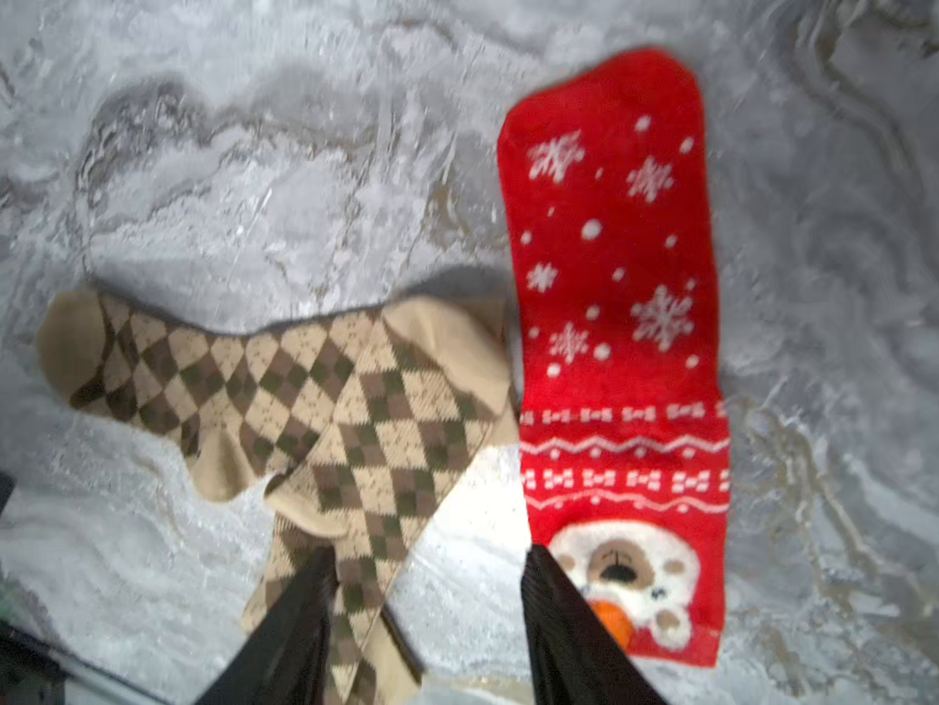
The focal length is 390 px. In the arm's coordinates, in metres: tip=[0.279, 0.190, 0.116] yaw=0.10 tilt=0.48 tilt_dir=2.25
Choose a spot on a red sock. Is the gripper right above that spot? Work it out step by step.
Red sock: pixel (618, 305)
Spot straight below the gripper: (497, 441)
Error right in the picture: about 0.053 m
Error up in the picture: about 0.063 m
Picture right, in the arm's axes = (cos(yaw), sin(yaw)) = (cos(0.10), sin(0.10)) = (0.995, 0.100)
Picture up, in the arm's axes = (-sin(yaw), cos(yaw)) = (-0.100, 0.995)
Move = error right * picture right + error up * picture up = 0.053 * (0.995, 0.100) + 0.063 * (-0.100, 0.995) = (0.046, 0.068) m
Goal = tip + move = (0.279, 0.190) + (0.046, 0.068) = (0.325, 0.258) m
Length of the move = sqrt(0.046^2 + 0.068^2) = 0.082 m
Lined up (within 0.02 m)? 0.082 >= 0.02, so no
